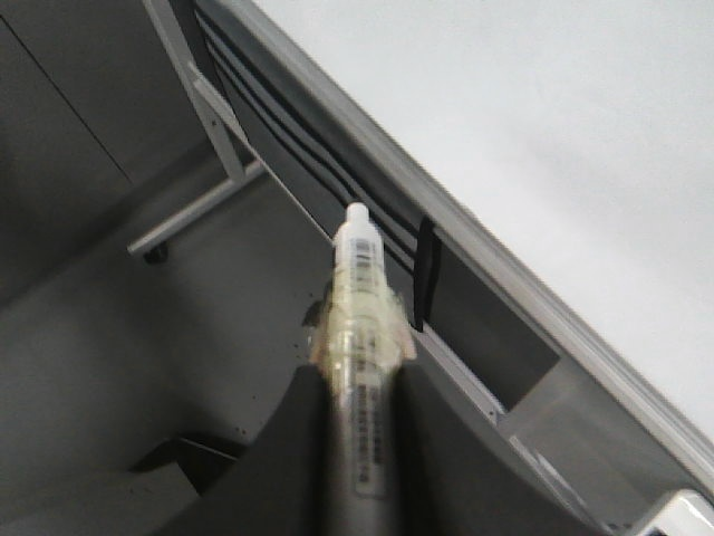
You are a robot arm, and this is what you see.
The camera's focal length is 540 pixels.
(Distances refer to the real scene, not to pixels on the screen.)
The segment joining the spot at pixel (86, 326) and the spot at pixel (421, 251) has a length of 1020 millimetres.
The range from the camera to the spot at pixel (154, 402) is 1163 millimetres.
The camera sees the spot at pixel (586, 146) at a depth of 264 millimetres.
